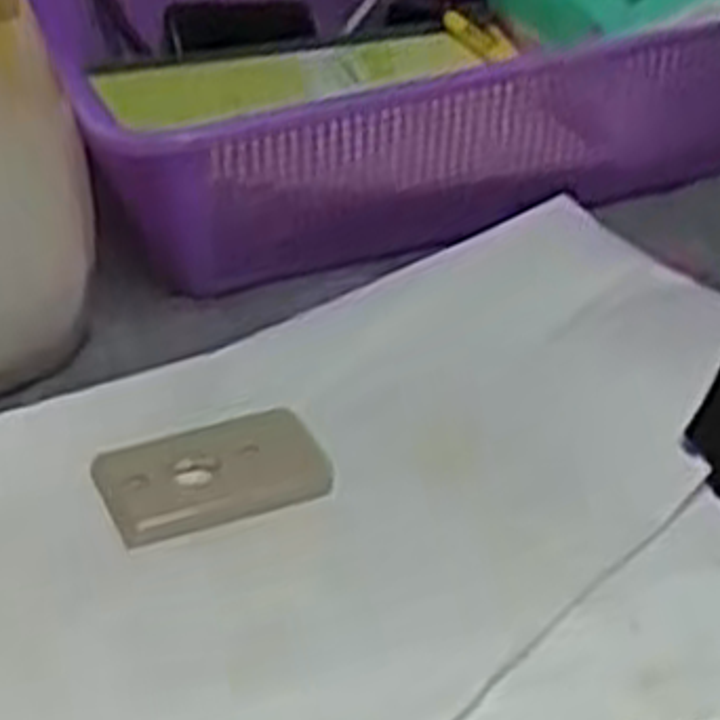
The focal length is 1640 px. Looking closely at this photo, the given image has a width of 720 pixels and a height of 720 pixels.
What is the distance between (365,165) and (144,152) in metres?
0.098

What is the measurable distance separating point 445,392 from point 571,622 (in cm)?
12.8

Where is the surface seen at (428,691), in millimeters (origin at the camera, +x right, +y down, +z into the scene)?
(20, 97, 474)

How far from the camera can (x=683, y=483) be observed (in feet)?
1.819

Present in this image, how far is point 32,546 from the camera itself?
0.555 metres

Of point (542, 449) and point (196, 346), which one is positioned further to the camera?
point (196, 346)

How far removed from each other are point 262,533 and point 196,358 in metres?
0.103

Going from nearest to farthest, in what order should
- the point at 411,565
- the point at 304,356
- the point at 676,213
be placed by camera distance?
the point at 411,565
the point at 304,356
the point at 676,213

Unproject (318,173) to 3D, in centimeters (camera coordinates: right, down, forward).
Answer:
(-1.7, -7.3, 66.1)

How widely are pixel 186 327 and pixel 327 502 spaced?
0.421ft

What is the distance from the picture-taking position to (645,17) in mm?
708

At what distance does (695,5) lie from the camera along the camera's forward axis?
699mm

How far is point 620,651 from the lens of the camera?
1.593ft

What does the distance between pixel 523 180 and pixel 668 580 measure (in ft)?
0.804

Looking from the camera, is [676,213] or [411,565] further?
[676,213]

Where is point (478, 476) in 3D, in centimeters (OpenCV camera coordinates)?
(4.2, 4.1, 57.4)

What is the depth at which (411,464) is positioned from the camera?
0.581m

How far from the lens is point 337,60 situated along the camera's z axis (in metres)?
0.773

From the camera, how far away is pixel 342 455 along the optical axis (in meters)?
0.586

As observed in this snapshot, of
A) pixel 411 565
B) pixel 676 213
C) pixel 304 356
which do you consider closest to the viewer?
pixel 411 565

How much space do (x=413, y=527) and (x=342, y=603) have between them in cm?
4.8

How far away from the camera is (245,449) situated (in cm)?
58.4

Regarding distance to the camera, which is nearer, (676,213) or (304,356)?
(304,356)
